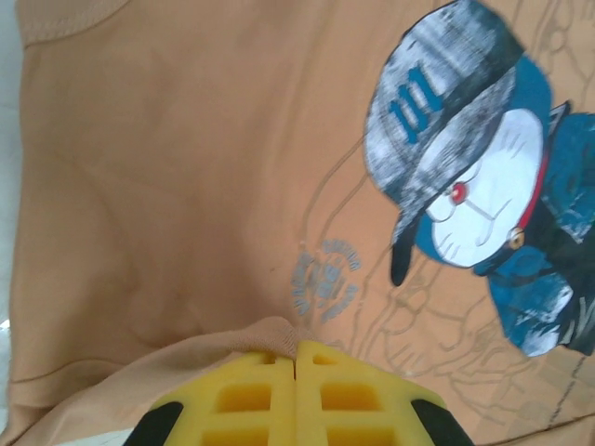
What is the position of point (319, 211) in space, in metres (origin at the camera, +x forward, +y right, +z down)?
(0.188, 0.014, -0.007)

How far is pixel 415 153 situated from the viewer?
0.207m

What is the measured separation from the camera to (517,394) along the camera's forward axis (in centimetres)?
28.8

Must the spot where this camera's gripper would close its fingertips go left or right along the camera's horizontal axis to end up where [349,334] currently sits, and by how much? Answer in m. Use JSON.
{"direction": "right", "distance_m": 0.032}

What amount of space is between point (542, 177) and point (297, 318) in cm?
20.3

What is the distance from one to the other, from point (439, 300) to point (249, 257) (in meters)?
0.134

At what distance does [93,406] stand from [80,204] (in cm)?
8.5

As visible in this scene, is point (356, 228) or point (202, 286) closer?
point (202, 286)

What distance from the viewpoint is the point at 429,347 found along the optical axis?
238mm

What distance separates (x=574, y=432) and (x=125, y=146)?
437mm

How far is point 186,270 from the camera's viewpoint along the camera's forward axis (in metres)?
0.165

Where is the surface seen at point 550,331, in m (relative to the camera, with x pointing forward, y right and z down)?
(0.292, 0.209, 0.087)

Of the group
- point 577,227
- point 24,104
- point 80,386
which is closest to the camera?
point 24,104

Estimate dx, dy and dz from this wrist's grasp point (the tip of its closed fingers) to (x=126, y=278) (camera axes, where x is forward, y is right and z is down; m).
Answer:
(0.062, -0.071, -0.012)

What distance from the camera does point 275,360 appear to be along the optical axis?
80 millimetres

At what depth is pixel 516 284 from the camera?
0.264 metres

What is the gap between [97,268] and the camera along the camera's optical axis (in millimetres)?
150

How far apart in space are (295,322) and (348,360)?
118 millimetres

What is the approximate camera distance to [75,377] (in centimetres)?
15.2

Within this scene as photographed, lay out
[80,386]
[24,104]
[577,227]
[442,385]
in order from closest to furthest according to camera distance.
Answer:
[24,104]
[80,386]
[442,385]
[577,227]

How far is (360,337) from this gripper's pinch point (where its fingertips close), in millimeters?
130

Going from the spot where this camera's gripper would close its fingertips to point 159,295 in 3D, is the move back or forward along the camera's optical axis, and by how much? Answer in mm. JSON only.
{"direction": "forward", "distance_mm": 69}

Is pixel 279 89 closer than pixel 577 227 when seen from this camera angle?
Yes

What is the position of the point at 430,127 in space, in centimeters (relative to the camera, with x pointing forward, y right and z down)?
(20.9, 8.0, -5.5)

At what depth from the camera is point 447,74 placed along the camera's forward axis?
8.17 inches

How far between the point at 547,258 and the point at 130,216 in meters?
0.289

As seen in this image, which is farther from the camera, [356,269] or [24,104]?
[356,269]
